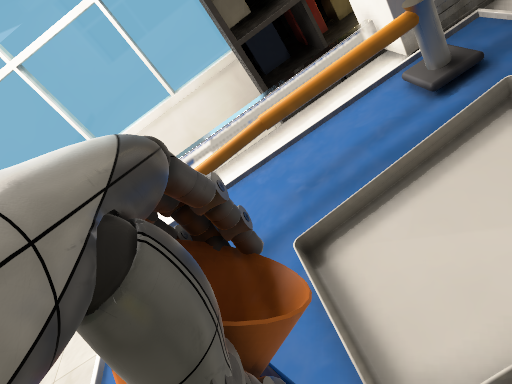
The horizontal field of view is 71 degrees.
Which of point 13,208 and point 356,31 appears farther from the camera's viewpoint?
point 356,31

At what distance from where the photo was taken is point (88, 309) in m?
0.08

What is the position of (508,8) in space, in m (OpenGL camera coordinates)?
(0.440, 0.320, -0.622)

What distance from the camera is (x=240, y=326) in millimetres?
116

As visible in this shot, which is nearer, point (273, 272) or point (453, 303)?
point (273, 272)

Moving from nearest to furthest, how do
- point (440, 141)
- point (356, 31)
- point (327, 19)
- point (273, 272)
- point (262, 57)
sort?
point (273, 272) → point (440, 141) → point (356, 31) → point (262, 57) → point (327, 19)

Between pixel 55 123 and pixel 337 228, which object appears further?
pixel 55 123

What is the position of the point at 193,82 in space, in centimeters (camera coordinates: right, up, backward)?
(-52.7, 92.4, -301.1)

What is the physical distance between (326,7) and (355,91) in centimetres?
214.1

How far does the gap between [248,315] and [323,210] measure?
0.34 m

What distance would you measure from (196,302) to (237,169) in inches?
27.20

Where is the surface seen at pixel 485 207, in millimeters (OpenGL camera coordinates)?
(216, -15, -336)

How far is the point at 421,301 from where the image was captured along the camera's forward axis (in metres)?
0.32

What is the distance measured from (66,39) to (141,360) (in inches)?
139.75

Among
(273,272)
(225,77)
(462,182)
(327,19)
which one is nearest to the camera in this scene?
(273,272)

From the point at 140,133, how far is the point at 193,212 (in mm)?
3156

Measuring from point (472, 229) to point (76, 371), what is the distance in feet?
8.03

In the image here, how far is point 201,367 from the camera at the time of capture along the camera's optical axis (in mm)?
92

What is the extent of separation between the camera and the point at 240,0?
7.495 ft

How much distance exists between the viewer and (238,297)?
19.7 cm

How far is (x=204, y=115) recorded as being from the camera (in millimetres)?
3177

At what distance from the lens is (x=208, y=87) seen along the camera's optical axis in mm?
3064

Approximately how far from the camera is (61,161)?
0.283 feet
